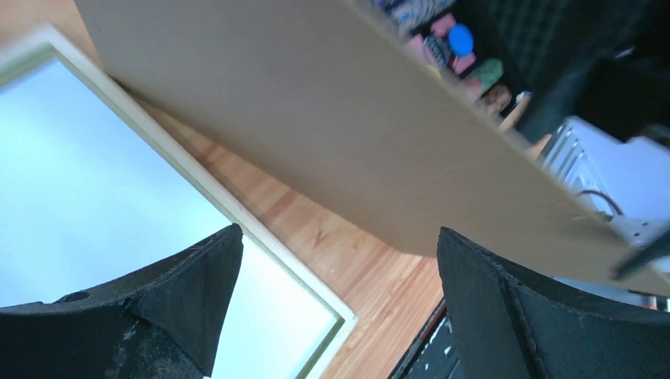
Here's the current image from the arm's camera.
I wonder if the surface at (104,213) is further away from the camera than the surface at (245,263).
no
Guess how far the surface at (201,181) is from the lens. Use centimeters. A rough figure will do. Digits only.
36
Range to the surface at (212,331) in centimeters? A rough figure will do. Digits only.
12
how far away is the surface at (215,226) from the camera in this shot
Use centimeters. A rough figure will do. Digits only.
37
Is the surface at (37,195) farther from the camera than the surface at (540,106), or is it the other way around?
surface at (37,195)
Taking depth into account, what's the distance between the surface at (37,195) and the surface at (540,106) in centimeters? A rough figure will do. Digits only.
41
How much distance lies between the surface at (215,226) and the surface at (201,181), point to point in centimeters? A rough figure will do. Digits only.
5
